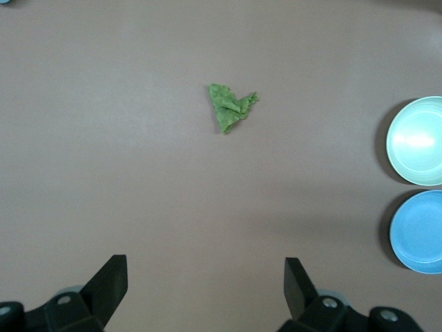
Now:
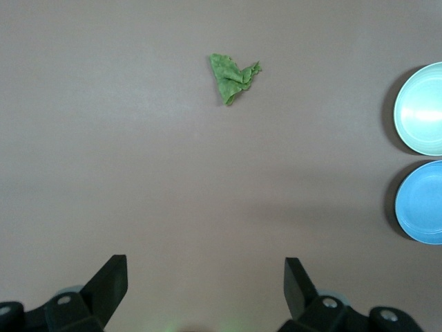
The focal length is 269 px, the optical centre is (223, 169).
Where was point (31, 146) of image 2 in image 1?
[27, 171]
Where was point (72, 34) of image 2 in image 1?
[74, 62]
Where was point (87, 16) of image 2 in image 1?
[89, 45]
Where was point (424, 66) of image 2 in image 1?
[414, 99]
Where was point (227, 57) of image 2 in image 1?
[226, 87]
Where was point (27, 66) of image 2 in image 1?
[28, 92]
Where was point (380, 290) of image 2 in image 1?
hidden
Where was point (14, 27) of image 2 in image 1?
[17, 54]
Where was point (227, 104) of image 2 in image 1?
[225, 132]
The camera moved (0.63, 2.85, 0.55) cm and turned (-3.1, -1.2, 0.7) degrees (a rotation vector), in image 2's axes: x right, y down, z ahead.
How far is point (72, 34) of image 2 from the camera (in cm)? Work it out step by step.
Same point in image 1: (74, 62)
Lens distortion: small
Without the rotation = (74, 62) rotated by (3.1, 1.2, -0.7) degrees = (77, 48)
Parallax in y = 48 - 34 = 14 px
Pixels from centre = 48 - 169 = -121 px
Depth = (focal length * move down - pixels from centre * move ahead) / parallax = (269 * 2.85 - (-121) * 0.55) / 14 = (766.65 - (-66.55)) / 14 = 833.2 / 14 = 59.5 cm
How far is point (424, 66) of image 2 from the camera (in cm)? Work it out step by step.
Same point in image 1: (414, 99)
Lens distortion: small
Without the rotation = (414, 99) rotated by (3.1, 1.2, -0.7) degrees = (425, 80)
Parallax in y = 80 - 66 = 14 px
Pixels from centre = 80 - 169 = -89 px
Depth = (focal length * move down - pixels from centre * move ahead) / parallax = (269 * 2.85 - (-89) * 0.55) / 14 = (766.65 - (-48.95)) / 14 = 815.6 / 14 = 58.3 cm
